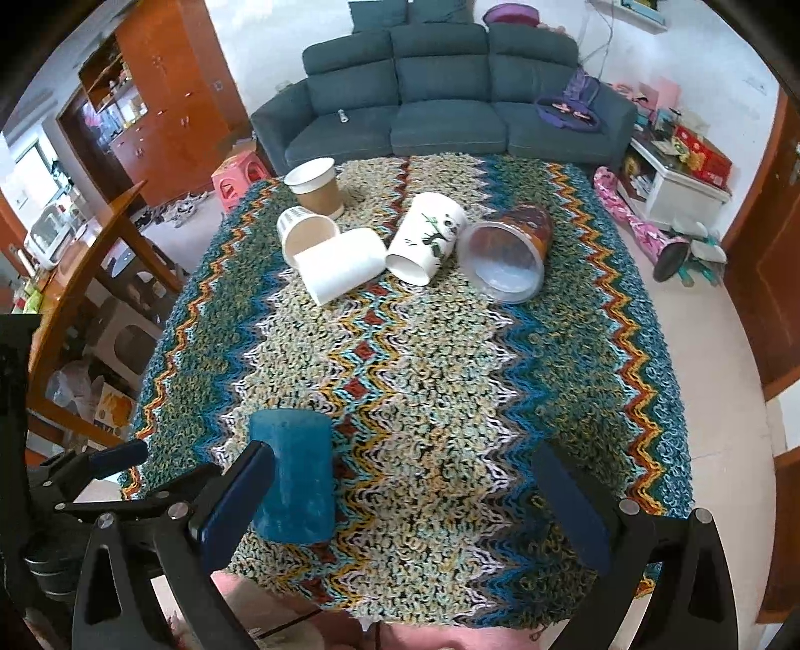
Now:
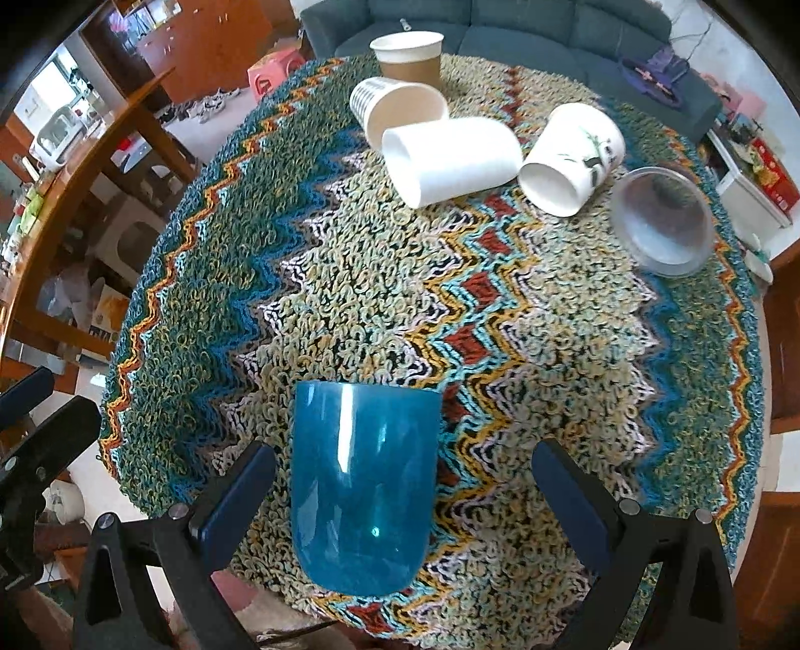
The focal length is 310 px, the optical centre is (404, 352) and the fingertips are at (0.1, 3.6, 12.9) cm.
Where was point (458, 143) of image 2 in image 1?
[338, 257]
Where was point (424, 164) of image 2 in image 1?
[315, 278]
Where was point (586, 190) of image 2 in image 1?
[431, 263]
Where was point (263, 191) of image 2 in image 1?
[228, 305]
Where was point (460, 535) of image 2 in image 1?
[365, 515]
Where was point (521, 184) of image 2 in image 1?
[391, 270]
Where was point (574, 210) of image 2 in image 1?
[428, 279]
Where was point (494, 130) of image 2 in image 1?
[365, 238]
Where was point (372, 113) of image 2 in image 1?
[286, 243]
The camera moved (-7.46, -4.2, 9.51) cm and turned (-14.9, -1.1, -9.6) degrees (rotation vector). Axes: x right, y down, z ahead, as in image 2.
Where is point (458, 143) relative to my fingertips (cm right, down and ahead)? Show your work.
In image 1: (338, 257)
Lens distortion: too large to triangulate
Estimated depth ≈ 16.8 cm
Right of the camera ≈ 3.6 cm
Down from the camera ≈ -13.8 cm
From the fingertips = (right, down, depth) - fingertips = (3.6, -13.8, 16.8) - (0.1, 3.6, 12.9) = (3.5, -17.4, 3.9) cm
Between the fingers? no
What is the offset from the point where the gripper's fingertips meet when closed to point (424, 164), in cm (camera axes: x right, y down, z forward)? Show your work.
In image 1: (315, 278)
Lens distortion: too large to triangulate
Estimated depth ≈ 16.4 cm
Right of the camera ≈ 1.2 cm
Down from the camera ≈ -11.6 cm
From the fingertips = (right, down, depth) - fingertips = (1.2, -11.6, 16.4) - (0.1, 3.6, 12.9) = (1.1, -15.2, 3.5) cm
Between the fingers? no
